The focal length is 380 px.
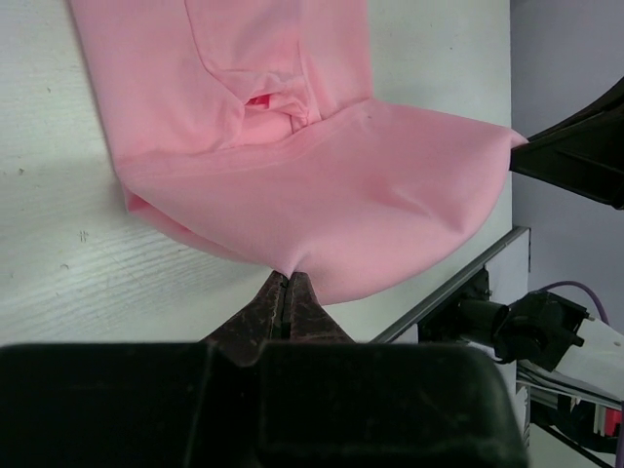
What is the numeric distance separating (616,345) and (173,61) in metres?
0.524

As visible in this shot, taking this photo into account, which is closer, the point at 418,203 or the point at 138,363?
the point at 138,363

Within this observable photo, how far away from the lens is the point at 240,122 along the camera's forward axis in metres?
0.270

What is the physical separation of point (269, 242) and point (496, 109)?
562 millimetres

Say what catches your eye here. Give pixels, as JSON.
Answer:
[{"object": "pink cloth", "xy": [322, 195]}]

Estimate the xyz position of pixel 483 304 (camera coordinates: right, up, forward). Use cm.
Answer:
(24.6, -9.2, 52.4)

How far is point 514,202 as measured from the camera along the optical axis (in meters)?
0.719

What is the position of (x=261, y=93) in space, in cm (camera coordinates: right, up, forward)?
(-3.1, 10.4, 27.6)

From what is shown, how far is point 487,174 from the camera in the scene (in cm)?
25.9

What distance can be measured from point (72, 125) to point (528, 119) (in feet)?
2.268

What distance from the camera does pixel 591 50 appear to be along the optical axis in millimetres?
569

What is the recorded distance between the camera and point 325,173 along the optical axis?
26.5 centimetres

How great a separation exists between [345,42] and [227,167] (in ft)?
0.584

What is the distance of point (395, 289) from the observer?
0.449m

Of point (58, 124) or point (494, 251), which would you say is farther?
point (494, 251)

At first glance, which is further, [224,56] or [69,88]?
[224,56]

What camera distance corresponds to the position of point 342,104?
0.343 meters

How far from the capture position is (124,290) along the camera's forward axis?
0.788 feet
